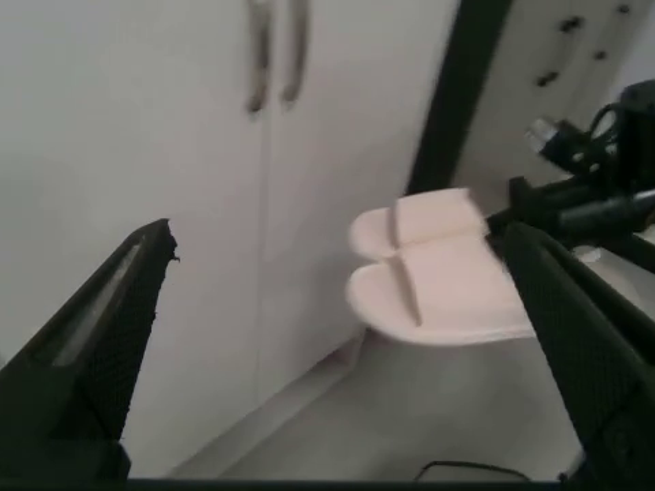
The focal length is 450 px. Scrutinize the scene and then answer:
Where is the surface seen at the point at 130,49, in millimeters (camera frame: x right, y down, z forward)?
(-86, -85, 186)

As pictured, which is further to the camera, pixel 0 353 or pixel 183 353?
pixel 183 353

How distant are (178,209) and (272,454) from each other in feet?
1.751

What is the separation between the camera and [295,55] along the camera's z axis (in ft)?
0.879

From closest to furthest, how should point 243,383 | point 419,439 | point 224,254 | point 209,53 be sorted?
point 209,53, point 224,254, point 243,383, point 419,439

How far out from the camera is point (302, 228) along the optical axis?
357mm

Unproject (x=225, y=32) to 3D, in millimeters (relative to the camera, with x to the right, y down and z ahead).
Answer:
(-52, -109, 221)

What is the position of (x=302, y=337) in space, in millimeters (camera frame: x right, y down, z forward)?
(-28, 96, 457)

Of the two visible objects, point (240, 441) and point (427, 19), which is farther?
point (240, 441)

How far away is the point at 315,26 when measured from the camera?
0.891 ft

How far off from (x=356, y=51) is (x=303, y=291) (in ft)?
0.681

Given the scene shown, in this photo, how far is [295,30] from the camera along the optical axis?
0.852ft

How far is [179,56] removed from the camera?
0.206 meters

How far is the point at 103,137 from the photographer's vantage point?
0.193 metres

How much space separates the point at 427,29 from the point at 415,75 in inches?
1.49

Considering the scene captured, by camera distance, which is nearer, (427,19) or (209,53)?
(209,53)

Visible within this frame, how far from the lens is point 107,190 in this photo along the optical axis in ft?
0.677

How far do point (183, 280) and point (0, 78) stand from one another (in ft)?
0.499

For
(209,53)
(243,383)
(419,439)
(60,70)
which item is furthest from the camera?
(419,439)

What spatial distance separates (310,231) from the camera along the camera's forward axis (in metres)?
0.371

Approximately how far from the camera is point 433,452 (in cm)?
72.8

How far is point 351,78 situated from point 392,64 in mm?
56

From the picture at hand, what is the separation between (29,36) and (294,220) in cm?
21.4
